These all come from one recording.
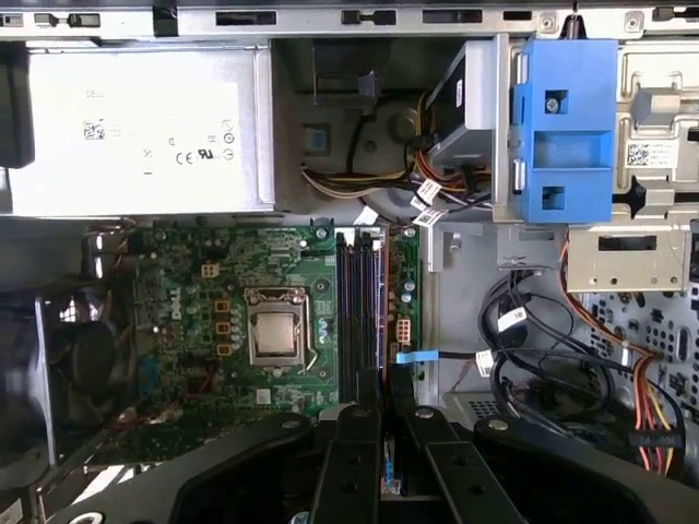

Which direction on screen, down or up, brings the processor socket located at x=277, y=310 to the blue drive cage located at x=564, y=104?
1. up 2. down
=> 1.
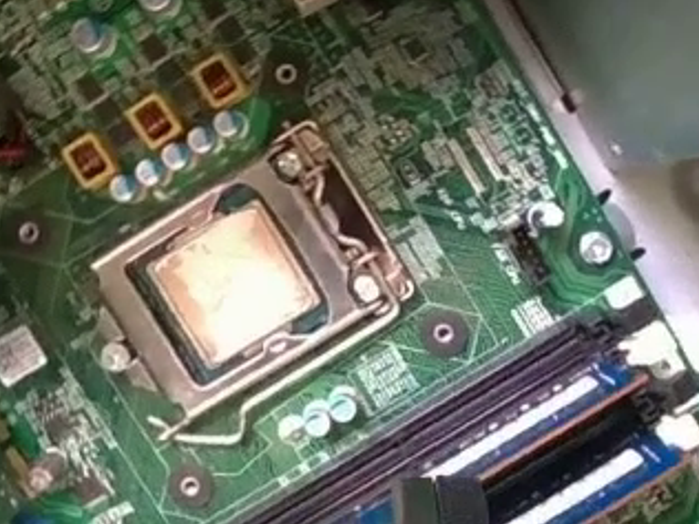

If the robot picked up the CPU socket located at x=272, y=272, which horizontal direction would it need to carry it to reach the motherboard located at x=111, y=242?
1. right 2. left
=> 2.
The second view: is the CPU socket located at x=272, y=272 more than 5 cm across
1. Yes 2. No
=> 1.
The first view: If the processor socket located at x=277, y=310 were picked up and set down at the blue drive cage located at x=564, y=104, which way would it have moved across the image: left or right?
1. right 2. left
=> 1.
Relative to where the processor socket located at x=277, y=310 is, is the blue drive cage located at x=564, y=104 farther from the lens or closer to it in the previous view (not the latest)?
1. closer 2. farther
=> 1.
